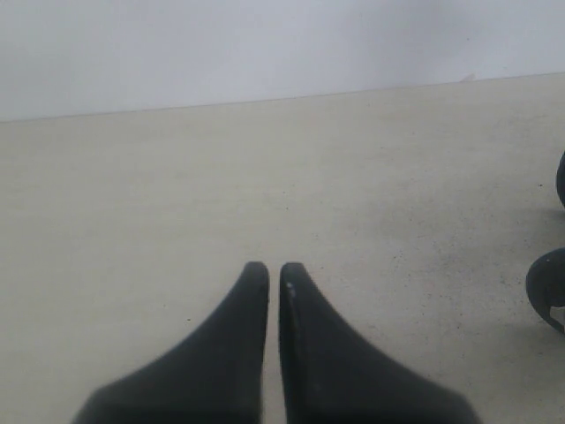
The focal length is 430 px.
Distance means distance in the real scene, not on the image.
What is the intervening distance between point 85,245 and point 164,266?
3.39 inches

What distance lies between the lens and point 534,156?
0.455 meters

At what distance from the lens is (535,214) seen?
38.1cm

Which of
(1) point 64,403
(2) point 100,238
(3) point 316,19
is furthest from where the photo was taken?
(3) point 316,19

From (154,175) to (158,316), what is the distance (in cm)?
20.3

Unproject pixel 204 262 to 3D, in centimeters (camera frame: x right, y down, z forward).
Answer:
(-6.4, 5.9, 36.4)

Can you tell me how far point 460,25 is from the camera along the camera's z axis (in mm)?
587

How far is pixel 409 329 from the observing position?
29.6 cm

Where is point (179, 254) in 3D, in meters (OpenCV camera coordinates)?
(-0.087, 0.054, 0.374)

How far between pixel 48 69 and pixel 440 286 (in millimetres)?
554

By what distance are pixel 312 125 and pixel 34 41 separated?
14.72 inches

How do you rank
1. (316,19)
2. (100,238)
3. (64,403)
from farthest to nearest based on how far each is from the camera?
(316,19)
(100,238)
(64,403)

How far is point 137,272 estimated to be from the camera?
0.362 metres

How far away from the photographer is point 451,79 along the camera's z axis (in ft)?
2.059

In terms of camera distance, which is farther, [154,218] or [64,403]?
[154,218]

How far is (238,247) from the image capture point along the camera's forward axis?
376 millimetres

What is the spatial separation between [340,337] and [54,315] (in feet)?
1.050

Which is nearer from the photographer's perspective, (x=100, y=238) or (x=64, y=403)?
(x=64, y=403)

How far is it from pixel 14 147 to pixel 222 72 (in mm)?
287

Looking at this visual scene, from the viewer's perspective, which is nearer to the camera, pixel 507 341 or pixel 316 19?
pixel 507 341

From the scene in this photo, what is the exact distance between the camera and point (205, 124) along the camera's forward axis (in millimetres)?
585

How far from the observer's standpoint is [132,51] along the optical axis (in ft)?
1.900

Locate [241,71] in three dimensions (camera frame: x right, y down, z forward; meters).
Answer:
(-0.055, -0.168, 0.604)
